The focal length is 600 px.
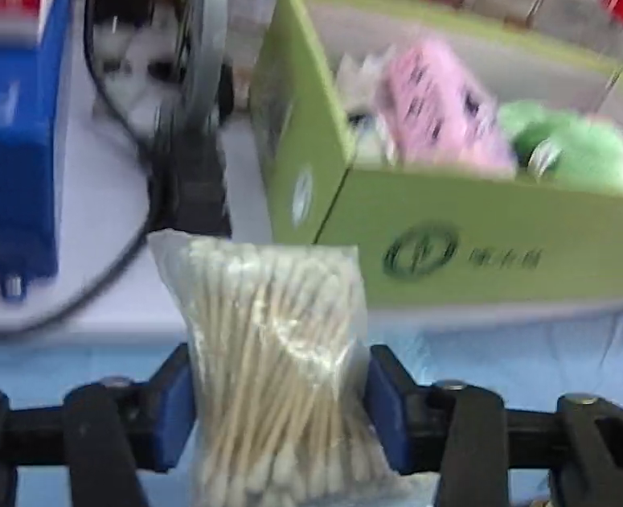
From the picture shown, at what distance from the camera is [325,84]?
242mm

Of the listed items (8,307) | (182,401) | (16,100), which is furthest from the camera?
(8,307)

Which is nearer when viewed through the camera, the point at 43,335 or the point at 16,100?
the point at 16,100

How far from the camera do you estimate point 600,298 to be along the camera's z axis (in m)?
0.341

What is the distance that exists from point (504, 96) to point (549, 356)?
18.7 centimetres

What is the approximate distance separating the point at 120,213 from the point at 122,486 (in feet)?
0.743

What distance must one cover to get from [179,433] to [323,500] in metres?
0.038

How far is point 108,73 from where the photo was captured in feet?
1.118

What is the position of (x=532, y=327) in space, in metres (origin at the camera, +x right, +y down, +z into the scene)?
(0.130, 0.045, 0.336)

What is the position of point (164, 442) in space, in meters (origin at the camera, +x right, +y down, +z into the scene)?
(-0.025, 0.033, 0.099)

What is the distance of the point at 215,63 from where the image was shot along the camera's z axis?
264 mm

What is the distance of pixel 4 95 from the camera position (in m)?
0.193

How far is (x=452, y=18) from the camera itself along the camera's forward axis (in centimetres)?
35.0

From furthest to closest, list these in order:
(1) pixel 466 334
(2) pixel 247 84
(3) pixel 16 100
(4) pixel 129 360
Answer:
1. (2) pixel 247 84
2. (1) pixel 466 334
3. (4) pixel 129 360
4. (3) pixel 16 100

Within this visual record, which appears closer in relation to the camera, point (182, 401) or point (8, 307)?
point (182, 401)

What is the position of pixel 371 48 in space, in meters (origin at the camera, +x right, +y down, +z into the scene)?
(0.037, -0.125, 0.351)

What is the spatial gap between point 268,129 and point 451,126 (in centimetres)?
9.9

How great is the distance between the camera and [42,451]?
3.52 inches

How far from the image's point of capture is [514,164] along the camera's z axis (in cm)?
33.3

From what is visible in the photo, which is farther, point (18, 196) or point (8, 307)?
point (8, 307)

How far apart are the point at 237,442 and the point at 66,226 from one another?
177 mm

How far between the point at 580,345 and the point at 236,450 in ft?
0.915

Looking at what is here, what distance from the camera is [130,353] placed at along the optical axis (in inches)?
9.85
